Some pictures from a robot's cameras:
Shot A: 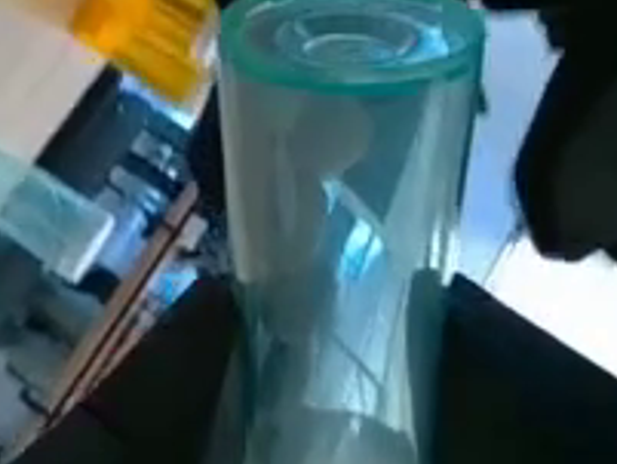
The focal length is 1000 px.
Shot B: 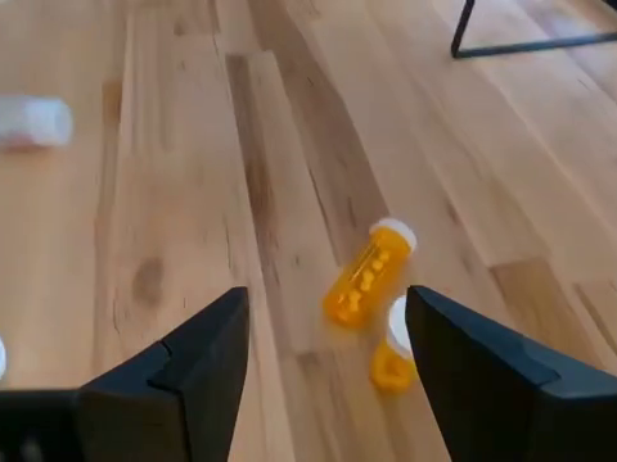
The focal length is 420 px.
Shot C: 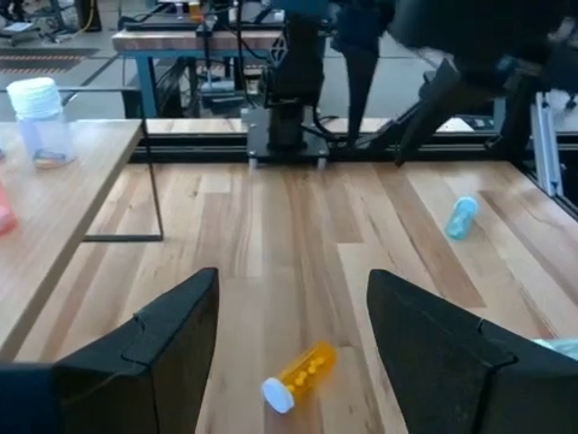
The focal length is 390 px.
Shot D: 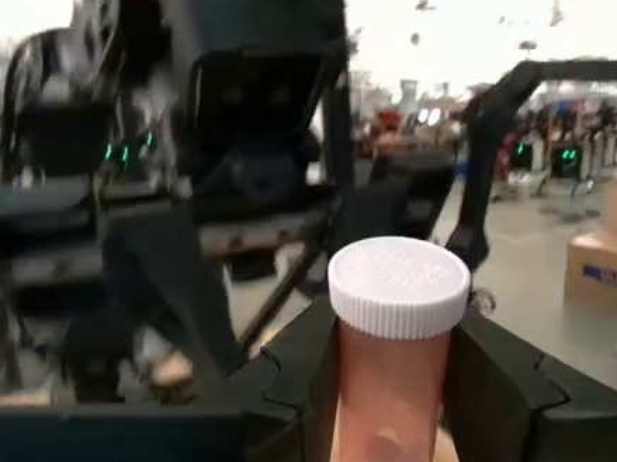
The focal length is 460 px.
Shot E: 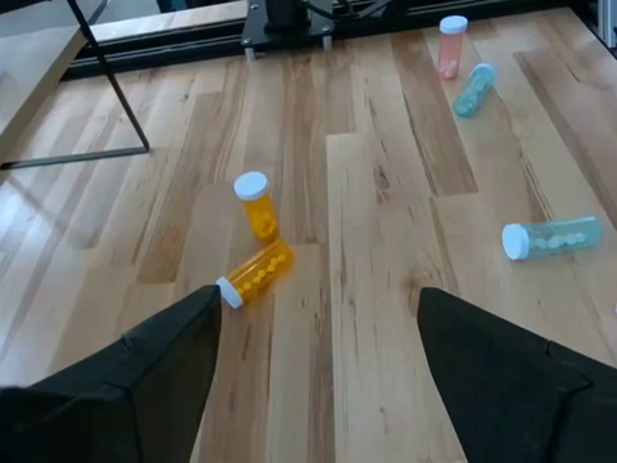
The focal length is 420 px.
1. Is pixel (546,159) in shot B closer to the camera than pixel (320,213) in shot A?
nope
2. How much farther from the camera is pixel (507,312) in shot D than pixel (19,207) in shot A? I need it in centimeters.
259 cm
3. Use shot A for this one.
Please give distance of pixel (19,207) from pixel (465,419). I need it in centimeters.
29 cm
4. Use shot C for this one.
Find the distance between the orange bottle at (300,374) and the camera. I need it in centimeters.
31 cm
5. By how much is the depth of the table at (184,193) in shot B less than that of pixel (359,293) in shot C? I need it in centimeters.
13 cm
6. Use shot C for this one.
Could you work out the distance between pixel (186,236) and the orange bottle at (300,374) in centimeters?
23 cm
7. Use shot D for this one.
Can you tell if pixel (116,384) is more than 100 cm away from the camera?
nope
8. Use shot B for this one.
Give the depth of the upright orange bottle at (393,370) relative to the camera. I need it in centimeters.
21 cm
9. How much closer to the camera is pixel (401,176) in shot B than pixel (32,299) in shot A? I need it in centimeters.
298 cm
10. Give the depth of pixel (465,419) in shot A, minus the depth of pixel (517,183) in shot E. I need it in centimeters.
-29 cm
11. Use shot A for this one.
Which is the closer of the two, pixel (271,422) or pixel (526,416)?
pixel (526,416)
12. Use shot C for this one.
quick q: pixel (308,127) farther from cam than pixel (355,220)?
yep
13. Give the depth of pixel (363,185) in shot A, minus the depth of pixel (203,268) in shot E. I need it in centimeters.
-27 cm
